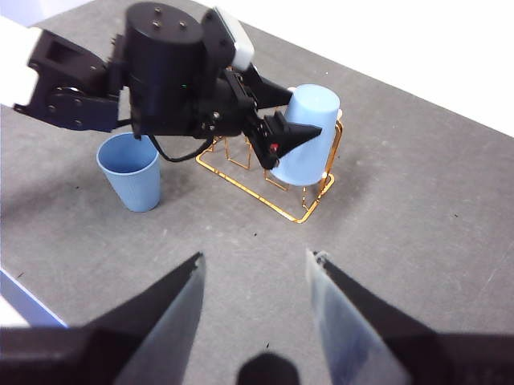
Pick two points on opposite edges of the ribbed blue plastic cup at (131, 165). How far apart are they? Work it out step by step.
Actual span ≈ 12.0 cm
Opposite edges: (114, 136), (156, 204)
Span in pixels = √((156 - 114)² + (204 - 136)²) = 80 px
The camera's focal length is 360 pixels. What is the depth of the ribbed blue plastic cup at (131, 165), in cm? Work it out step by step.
Depth = focal length × actual span / span in pixels = 360 × 12.0 / 80 = 54.0 cm
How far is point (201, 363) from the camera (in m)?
0.446
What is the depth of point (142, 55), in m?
0.285
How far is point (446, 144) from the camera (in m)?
0.727
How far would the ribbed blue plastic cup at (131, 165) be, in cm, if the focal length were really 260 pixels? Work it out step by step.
Depth = focal length × actual span / span in pixels = 260 × 12.0 / 80 = 39.0 cm
